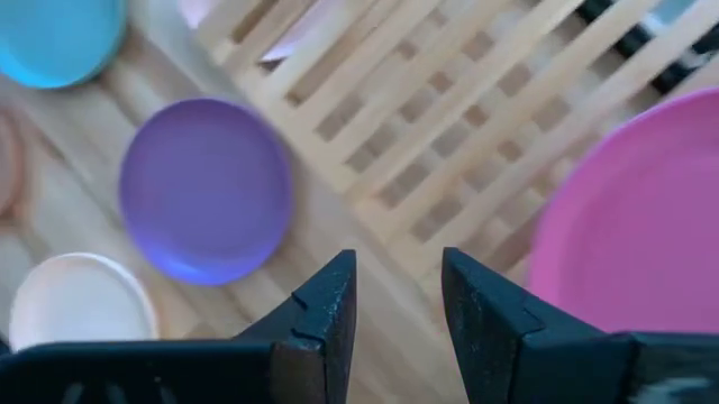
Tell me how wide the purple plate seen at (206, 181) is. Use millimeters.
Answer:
It's about 192 mm across.
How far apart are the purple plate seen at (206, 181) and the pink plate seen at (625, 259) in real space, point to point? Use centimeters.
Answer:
They're about 38.8 cm apart.
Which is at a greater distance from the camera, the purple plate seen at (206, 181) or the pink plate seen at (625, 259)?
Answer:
The purple plate lies farther out.
